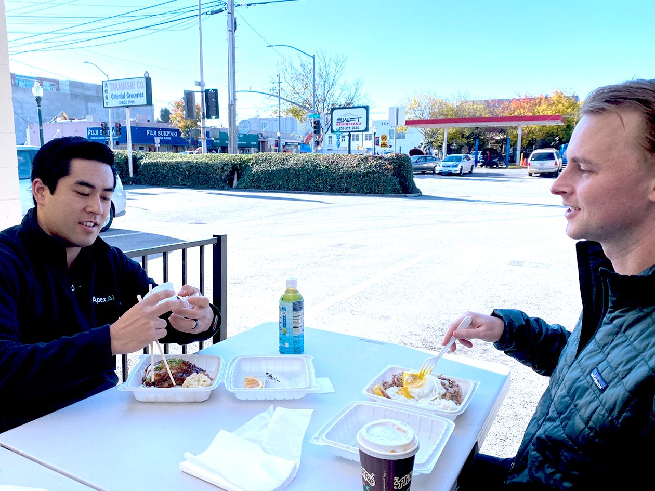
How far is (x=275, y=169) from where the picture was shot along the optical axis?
21135mm

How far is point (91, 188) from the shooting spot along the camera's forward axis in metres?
2.01

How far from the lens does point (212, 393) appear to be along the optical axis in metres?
1.73

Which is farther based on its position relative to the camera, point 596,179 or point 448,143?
point 448,143

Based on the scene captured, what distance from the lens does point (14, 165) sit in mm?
3560

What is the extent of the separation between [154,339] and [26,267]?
67 centimetres

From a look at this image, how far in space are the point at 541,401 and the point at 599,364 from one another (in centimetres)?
29

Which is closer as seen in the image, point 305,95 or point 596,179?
point 596,179

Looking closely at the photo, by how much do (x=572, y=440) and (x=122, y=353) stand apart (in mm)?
1376

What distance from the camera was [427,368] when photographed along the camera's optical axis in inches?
70.4

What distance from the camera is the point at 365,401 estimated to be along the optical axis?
5.19 ft

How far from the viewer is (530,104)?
2067 inches

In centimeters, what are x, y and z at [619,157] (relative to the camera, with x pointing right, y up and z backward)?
(85, 26, -140)

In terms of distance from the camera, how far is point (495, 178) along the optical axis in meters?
30.2

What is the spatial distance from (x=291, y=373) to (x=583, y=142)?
1.32m

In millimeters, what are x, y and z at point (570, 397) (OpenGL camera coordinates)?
(696, -437, -1380)

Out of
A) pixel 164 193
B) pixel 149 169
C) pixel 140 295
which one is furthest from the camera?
pixel 149 169

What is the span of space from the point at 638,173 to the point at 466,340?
35.3 inches

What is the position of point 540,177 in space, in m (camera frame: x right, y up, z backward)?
(13.80, 4.38, -31.18)

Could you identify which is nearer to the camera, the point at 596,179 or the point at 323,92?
the point at 596,179

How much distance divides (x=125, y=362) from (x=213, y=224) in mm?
9230

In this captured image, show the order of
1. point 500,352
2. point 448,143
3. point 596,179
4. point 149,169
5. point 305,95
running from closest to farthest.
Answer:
point 596,179
point 500,352
point 149,169
point 305,95
point 448,143

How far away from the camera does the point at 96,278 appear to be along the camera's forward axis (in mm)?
2194
